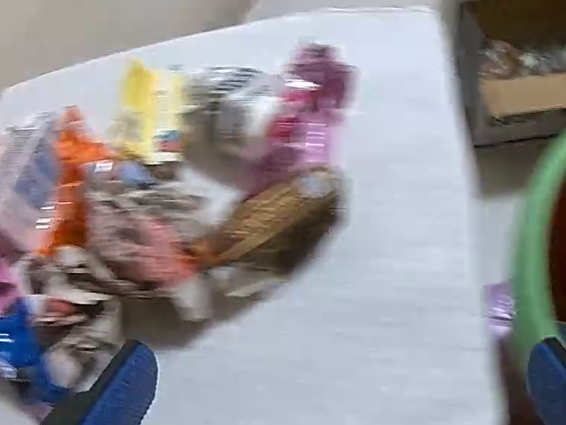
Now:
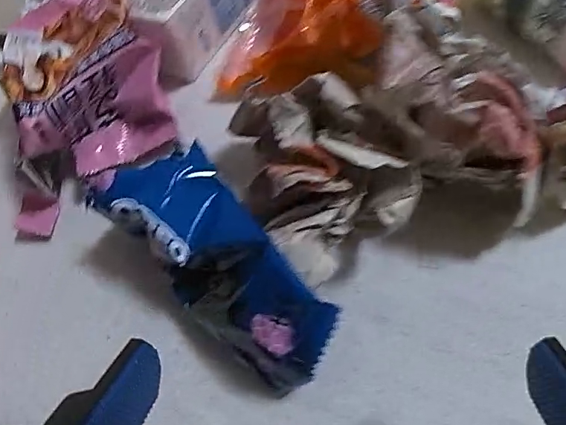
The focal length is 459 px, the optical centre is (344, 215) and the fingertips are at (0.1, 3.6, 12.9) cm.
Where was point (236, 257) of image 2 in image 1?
[30, 371]
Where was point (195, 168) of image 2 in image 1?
[14, 319]
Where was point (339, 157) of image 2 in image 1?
[67, 301]
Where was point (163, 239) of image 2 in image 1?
[1, 367]
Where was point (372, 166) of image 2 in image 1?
[89, 302]
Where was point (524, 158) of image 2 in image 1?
[162, 278]
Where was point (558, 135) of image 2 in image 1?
[208, 247]
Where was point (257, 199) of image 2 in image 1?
[40, 334]
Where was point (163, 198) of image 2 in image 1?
out of view
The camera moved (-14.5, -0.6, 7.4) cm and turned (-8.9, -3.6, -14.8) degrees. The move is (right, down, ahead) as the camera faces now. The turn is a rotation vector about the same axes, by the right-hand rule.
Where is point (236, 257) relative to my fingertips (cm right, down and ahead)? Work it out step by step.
Same point in image 1: (30, 371)
Lens distortion: too large to triangulate
Depth ≈ 15.2 cm
Right of the camera = (x − centre x) × depth ÷ focal length = (236 − 344) × 15.2 ÷ 459 = -3.6 cm
Down from the camera = (y − centre y) × depth ÷ focal length = (257 − 215) × 15.2 ÷ 459 = 1.4 cm
From the fingertips = (right, down, depth) − fingertips = (-3.6, 1.4, 15.2) − (0.1, 3.6, 12.9) = (-3.7, -2.2, 2.3) cm
Would closing now pinch that exact spot? no
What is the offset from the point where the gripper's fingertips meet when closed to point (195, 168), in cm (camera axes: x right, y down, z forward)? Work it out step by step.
Same point in image 1: (14, 319)
Lens distortion: too large to triangulate
Depth ≈ 16.6 cm
Right of the camera ≈ -5.6 cm
Down from the camera ≈ -1.8 cm
From the fingertips = (right, down, depth) − fingertips = (-5.6, -1.8, 16.6) − (0.1, 3.6, 12.9) = (-5.7, -5.4, 3.7) cm
Would closing now pinch that exact spot? no
